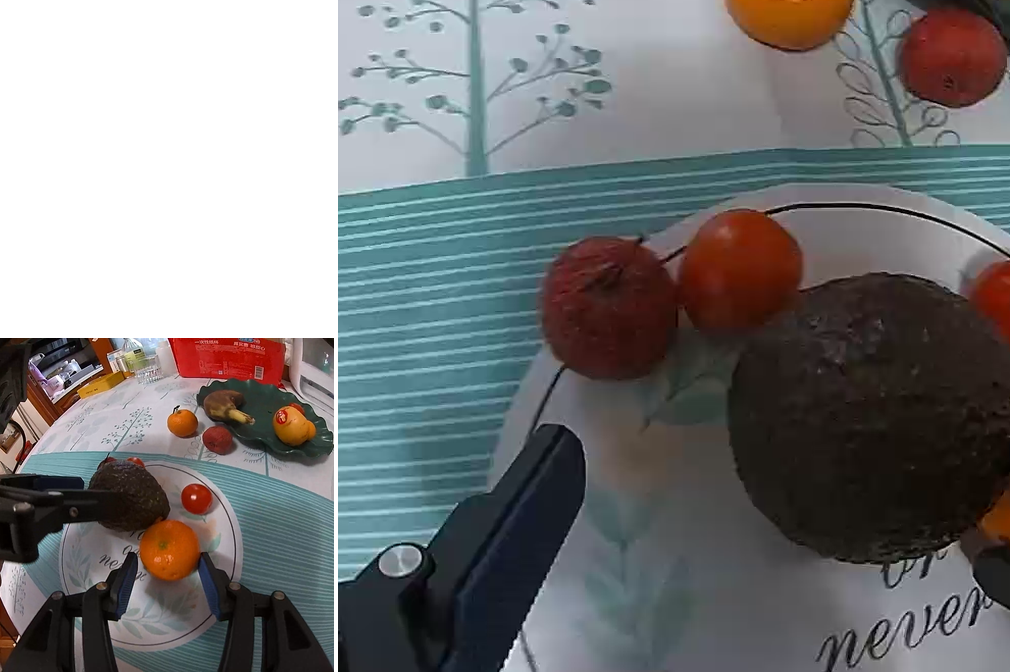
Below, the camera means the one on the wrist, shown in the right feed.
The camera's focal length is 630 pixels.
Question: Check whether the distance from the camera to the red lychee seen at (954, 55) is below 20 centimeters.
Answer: Yes

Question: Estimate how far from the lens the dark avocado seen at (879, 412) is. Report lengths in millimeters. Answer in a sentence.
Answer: From the viewpoint of this photo, the dark avocado seen at (879, 412) is 102 millimeters away.

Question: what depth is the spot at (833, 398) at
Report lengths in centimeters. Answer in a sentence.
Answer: Measured from the camera, the spot at (833, 398) is 10.4 centimeters away.

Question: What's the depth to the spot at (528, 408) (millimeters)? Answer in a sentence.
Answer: Along the camera's viewing axis, the spot at (528, 408) is 151 millimeters out.

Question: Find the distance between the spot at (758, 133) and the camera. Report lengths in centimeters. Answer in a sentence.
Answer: The spot at (758, 133) sits 17.3 centimeters from the camera.

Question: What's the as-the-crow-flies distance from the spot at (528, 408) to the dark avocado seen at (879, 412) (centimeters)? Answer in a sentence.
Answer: From the spot at (528, 408) to the dark avocado seen at (879, 412) it is 8.6 centimeters.

